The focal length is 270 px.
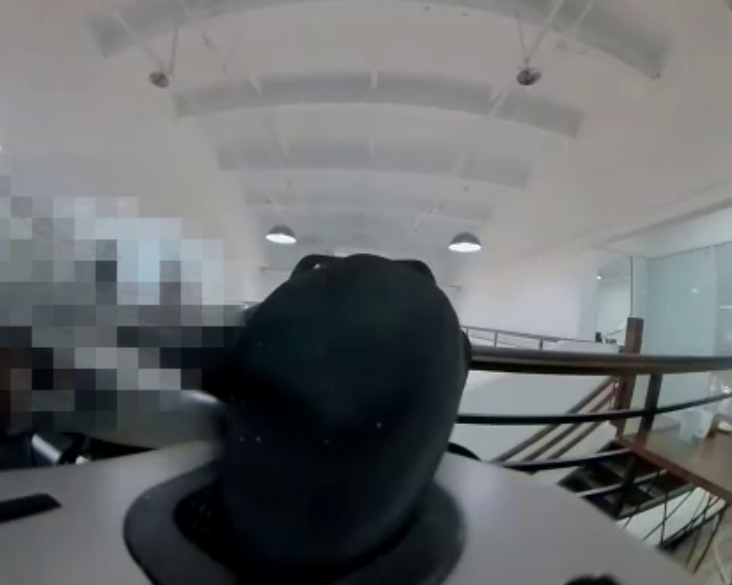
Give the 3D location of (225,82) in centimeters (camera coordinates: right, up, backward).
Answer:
(-158.5, 262.2, -247.7)

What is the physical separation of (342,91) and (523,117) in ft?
7.387

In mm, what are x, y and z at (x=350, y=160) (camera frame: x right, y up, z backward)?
(-204, 2167, -4152)

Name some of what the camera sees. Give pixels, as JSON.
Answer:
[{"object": "bag", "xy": [344, 392]}]

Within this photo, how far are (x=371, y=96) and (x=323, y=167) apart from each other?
165.9 cm

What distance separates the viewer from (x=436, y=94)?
2.812m

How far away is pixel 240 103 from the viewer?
292.9 cm

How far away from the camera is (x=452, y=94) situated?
9.129ft

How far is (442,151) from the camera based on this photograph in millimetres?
3785

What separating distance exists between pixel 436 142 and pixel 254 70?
2607 millimetres

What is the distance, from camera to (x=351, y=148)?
12.661 feet

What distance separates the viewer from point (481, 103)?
9.328 ft

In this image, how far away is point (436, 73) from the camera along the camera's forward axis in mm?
2484

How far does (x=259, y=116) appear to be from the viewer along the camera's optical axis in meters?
3.195
